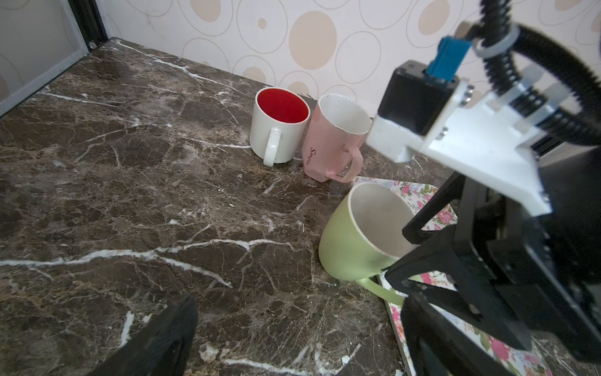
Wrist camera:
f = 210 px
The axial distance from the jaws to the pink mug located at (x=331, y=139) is 207 millimeters.
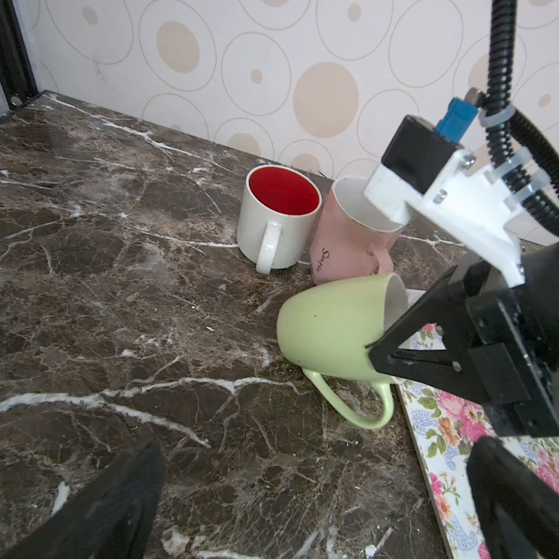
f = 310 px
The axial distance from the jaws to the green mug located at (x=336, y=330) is 134 millimeters.
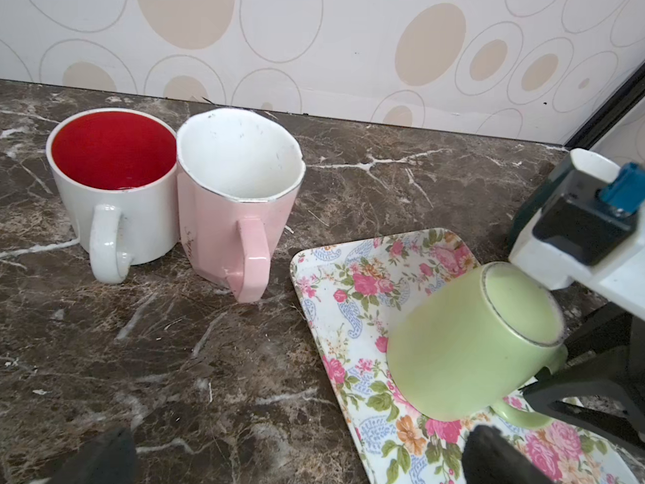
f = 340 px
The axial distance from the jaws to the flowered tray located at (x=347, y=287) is 205 millimeters.
